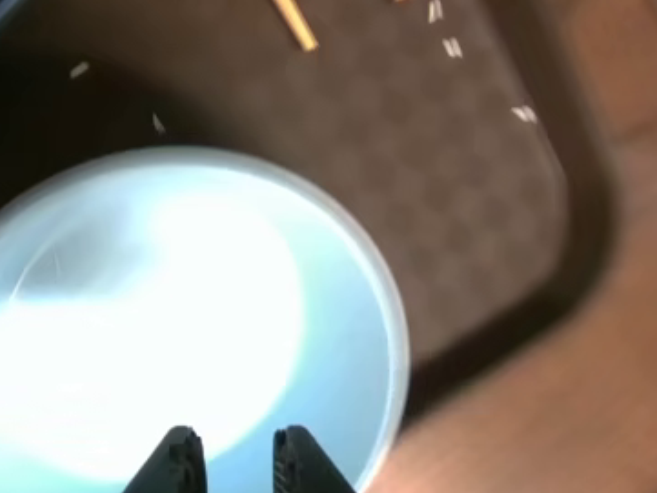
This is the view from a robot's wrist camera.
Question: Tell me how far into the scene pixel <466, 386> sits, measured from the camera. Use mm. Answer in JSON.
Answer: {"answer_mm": 220}

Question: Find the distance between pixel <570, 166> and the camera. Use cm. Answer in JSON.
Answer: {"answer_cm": 23.6}

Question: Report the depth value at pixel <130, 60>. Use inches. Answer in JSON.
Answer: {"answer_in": 7.1}

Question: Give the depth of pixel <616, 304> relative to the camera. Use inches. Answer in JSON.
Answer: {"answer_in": 10.0}

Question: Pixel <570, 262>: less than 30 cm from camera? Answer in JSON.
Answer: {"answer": true}

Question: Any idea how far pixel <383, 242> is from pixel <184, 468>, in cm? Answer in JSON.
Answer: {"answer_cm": 14.4}

